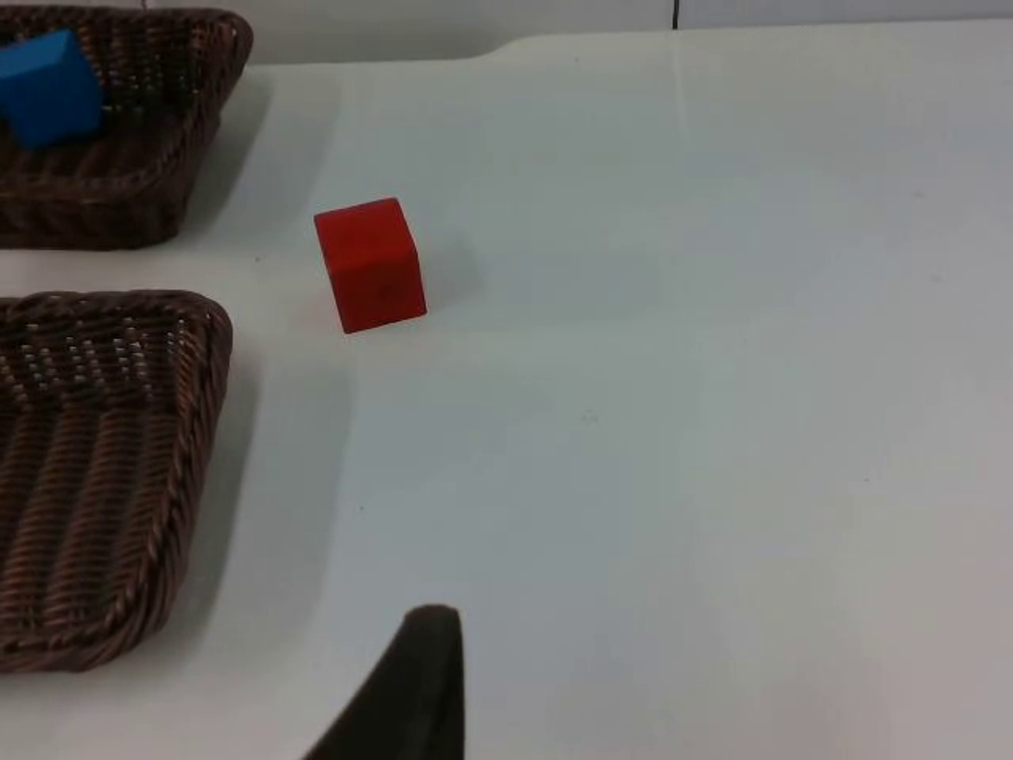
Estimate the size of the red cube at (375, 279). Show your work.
True size ≈ 6.7 cm
Edges: (357, 206), (387, 324)
Size in pixels = sqrt((387 - 357)^2 + (324 - 206)^2) = 122 px
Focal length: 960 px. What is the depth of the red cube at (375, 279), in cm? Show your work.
Depth = focal length * true size / size in pixels = 960 * 6.7 / 122 = 52.7 cm
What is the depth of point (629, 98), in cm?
67.9
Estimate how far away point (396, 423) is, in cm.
50.3
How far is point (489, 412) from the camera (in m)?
0.50
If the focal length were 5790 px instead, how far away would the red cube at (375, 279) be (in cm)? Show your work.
Depth = focal length * true size / size in pixels = 5790 * 6.7 / 122 = 318.0 cm
